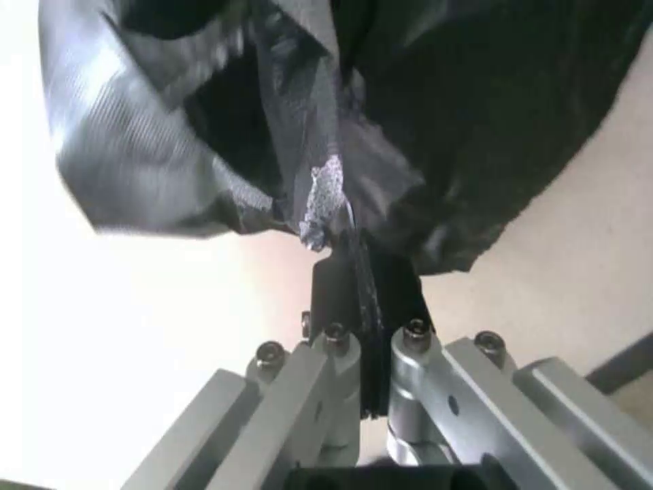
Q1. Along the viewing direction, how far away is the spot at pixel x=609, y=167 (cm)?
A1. That's 31.6 cm.

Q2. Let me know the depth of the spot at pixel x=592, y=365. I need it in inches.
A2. Approximately 19.9 in.

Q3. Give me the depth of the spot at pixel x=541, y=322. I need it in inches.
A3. Around 17.5 in.

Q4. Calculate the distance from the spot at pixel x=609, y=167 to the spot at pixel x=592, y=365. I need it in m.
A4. Roughly 0.303 m.

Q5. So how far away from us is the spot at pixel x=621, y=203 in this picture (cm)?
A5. About 33.8 cm.

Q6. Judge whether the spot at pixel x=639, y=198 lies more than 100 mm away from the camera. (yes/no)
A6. yes

